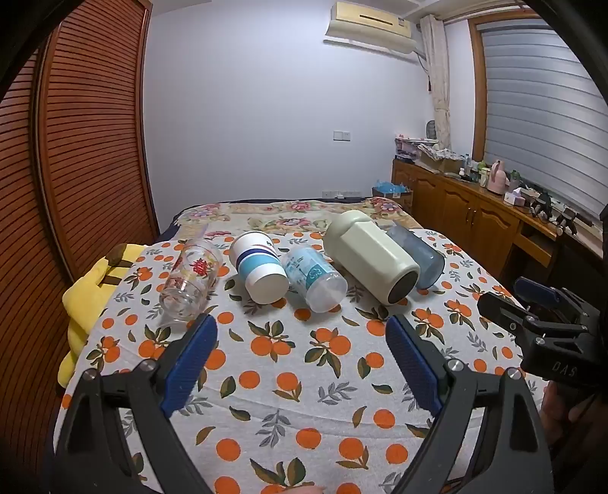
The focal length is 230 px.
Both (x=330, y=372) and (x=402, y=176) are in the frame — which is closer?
(x=330, y=372)

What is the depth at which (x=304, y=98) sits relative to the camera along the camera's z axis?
1.784 meters

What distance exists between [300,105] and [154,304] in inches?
82.29

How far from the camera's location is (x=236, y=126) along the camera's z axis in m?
1.814

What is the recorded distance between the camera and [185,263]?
0.268m

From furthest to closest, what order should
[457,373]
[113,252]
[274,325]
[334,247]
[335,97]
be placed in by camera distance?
[335,97] → [113,252] → [334,247] → [274,325] → [457,373]

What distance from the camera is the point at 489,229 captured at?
3.710ft

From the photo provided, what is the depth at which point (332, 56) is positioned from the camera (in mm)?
1585

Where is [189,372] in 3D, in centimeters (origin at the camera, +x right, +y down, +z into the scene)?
(-4.4, 4.7, 7.5)

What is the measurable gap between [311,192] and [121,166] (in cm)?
176.3

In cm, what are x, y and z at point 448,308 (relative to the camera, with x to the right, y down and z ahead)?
(21.3, 8.2, 28.5)

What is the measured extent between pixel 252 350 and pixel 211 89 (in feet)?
7.177

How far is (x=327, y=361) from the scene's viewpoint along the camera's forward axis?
0.223 m

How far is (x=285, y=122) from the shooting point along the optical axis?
6.160 ft

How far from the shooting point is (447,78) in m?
1.435

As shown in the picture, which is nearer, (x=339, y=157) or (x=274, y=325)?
(x=274, y=325)

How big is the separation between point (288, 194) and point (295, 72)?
47.44 inches
